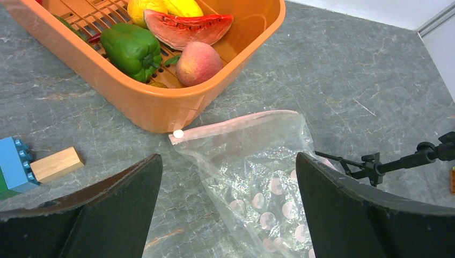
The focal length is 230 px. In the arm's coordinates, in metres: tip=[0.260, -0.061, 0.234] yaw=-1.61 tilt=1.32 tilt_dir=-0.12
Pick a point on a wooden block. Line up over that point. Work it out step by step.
Wooden block: at (52, 166)
Spot straight below the gripper: (184, 202)
Gap right in the image: about -0.171 m
Gap up in the image: about 0.034 m
Image right, in the arm's axes = (cos(yaw), sin(yaw)) = (cos(-1.61), sin(-1.61)) = (-0.039, -0.999)
Image up, in the arm's axes = (-sin(yaw), cos(yaw)) = (0.999, -0.039)
Move = gap right * image right + gap up * image up = -0.171 * (-0.039, -0.999) + 0.034 * (0.999, -0.039) = (0.041, 0.170) m
Target = tip + move = (0.260, -0.061) + (0.041, 0.170) = (0.301, 0.109) m
Distance to move = sqrt(0.041^2 + 0.170^2) = 0.175 m
Already lined up (within 0.02 m)? 0.175 >= 0.02, so no
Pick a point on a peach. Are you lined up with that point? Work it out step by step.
Peach: at (199, 64)
Spot straight below the gripper: (184, 202)
Gap right in the image: about -0.002 m
Gap up in the image: about 0.185 m
Image right, in the arm's axes = (cos(yaw), sin(yaw)) = (cos(-1.61), sin(-1.61)) = (-0.039, -0.999)
Image up, in the arm's axes = (-sin(yaw), cos(yaw)) = (0.999, -0.039)
Move = gap right * image right + gap up * image up = -0.002 * (-0.039, -0.999) + 0.185 * (0.999, -0.039) = (0.185, -0.005) m
Target = tip + move = (0.260, -0.061) + (0.185, -0.005) = (0.445, -0.066) m
Distance to move = sqrt(0.185^2 + (-0.005)^2) = 0.185 m
Lined up (within 0.02 m)? 0.185 >= 0.02, so no
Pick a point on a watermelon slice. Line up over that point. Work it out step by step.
Watermelon slice: at (177, 30)
Spot straight below the gripper: (184, 202)
Gap right in the image: about -0.038 m
Gap up in the image: about 0.264 m
Image right, in the arm's axes = (cos(yaw), sin(yaw)) = (cos(-1.61), sin(-1.61)) = (-0.039, -0.999)
Image up, in the arm's axes = (-sin(yaw), cos(yaw)) = (0.999, -0.039)
Move = gap right * image right + gap up * image up = -0.038 * (-0.039, -0.999) + 0.264 * (0.999, -0.039) = (0.265, 0.028) m
Target = tip + move = (0.260, -0.061) + (0.265, 0.028) = (0.525, -0.033) m
Distance to move = sqrt(0.265^2 + 0.028^2) = 0.266 m
Already lined up (within 0.02 m)? 0.266 >= 0.02, so no
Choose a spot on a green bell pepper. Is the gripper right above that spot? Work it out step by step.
Green bell pepper: at (130, 44)
Spot straight below the gripper: (184, 202)
Gap right in the image: about -0.101 m
Gap up in the image: about 0.197 m
Image right, in the arm's axes = (cos(yaw), sin(yaw)) = (cos(-1.61), sin(-1.61)) = (-0.039, -0.999)
Image up, in the arm's axes = (-sin(yaw), cos(yaw)) = (0.999, -0.039)
Move = gap right * image right + gap up * image up = -0.101 * (-0.039, -0.999) + 0.197 * (0.999, -0.039) = (0.201, 0.093) m
Target = tip + move = (0.260, -0.061) + (0.201, 0.093) = (0.461, 0.032) m
Distance to move = sqrt(0.201^2 + 0.093^2) = 0.221 m
Lined up (within 0.02 m)? 0.221 >= 0.02, so no
